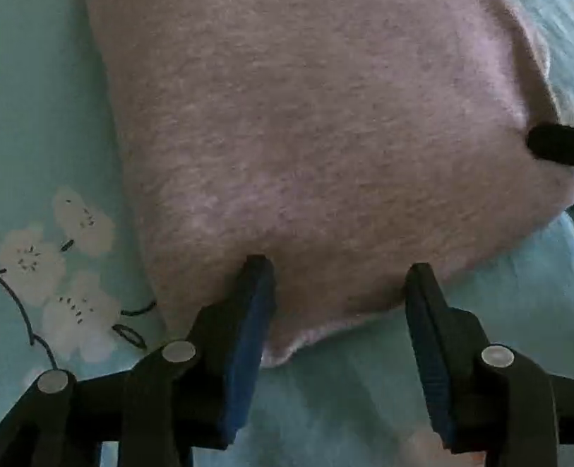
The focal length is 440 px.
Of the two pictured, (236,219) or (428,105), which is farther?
(428,105)

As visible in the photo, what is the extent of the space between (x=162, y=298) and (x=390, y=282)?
0.227ft

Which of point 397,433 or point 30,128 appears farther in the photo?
point 30,128

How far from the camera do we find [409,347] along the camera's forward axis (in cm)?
14.6

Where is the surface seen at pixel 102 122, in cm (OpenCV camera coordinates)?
(-7.6, -4.2, 16.3)

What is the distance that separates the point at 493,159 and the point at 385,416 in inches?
4.36

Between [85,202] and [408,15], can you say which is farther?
[408,15]

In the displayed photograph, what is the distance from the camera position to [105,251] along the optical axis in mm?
140

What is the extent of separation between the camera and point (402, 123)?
0.156 meters

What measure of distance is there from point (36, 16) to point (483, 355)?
9.54 inches

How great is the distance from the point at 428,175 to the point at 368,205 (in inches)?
1.14

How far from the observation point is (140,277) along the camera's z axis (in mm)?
139

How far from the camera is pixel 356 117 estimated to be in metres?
0.150

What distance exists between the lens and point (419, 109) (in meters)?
0.161

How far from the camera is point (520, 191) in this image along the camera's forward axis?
165 millimetres

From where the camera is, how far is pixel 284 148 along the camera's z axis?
139mm

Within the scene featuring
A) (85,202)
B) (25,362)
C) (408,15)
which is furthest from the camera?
(408,15)

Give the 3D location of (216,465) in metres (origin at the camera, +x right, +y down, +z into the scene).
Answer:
(-0.023, 0.071, 0.119)

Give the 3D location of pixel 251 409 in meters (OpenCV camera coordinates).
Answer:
(-0.012, 0.055, 0.128)

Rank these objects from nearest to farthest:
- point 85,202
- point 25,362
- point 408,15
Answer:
1. point 25,362
2. point 85,202
3. point 408,15

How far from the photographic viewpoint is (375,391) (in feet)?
0.454

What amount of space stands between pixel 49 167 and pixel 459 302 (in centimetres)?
16.6

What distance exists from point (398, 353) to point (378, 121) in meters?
0.084
